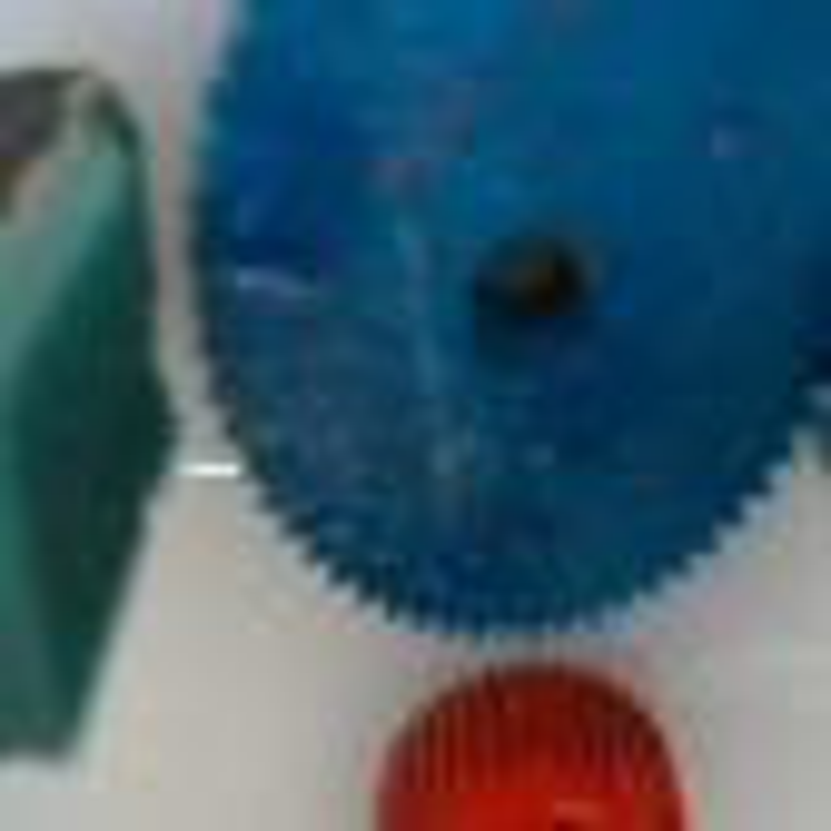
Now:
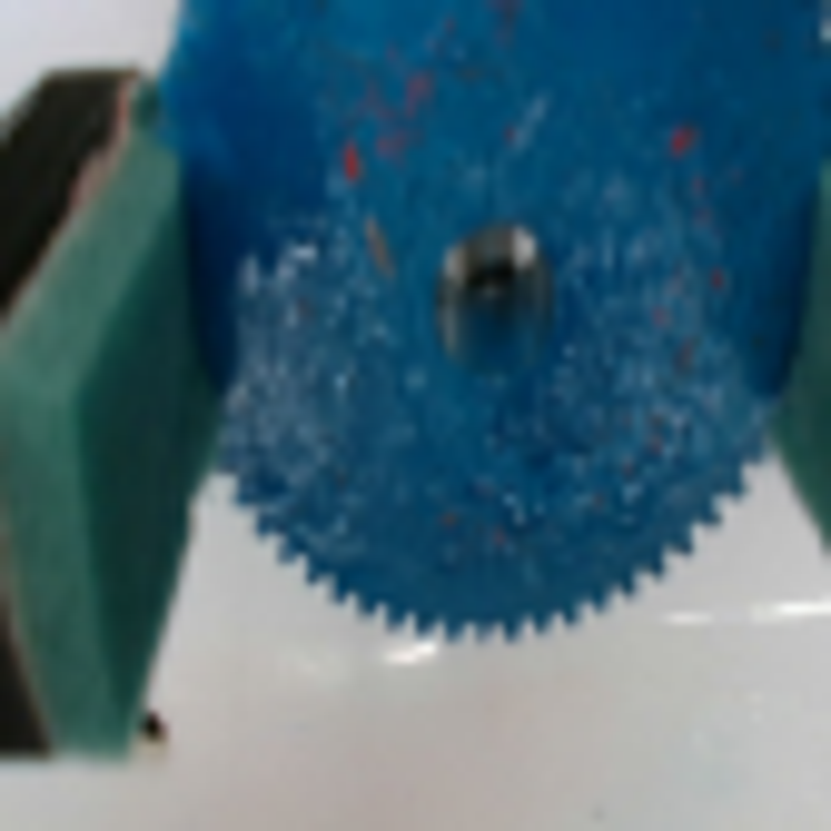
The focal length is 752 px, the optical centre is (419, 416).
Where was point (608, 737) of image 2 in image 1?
out of view
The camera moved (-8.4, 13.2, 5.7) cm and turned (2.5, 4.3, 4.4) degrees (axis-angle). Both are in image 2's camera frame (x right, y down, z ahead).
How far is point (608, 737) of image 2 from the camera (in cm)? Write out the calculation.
Same point in image 1: out of view, so can't triangulate
Depth ≈ 34.7 cm
